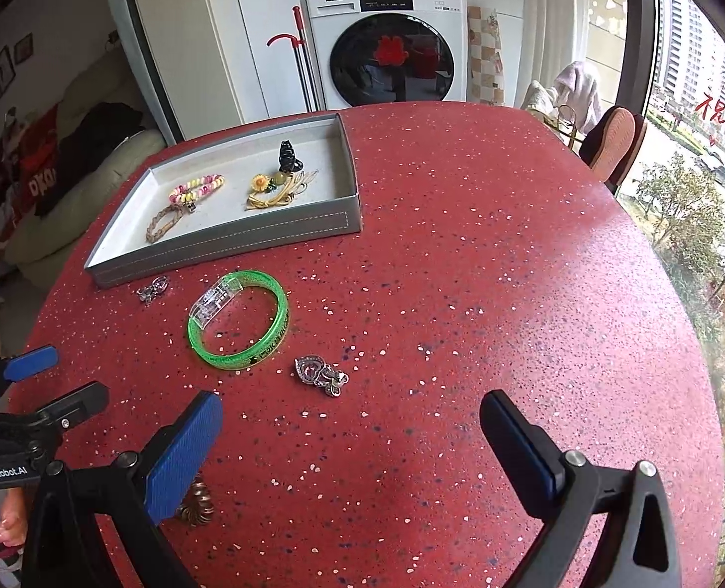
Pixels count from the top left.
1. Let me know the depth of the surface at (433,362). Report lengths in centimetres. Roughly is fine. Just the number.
18
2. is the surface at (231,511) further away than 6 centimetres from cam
yes
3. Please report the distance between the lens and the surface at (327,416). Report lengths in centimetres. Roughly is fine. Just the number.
16
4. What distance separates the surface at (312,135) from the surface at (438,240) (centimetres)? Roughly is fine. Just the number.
25
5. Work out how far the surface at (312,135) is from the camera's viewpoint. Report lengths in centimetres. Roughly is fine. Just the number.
37
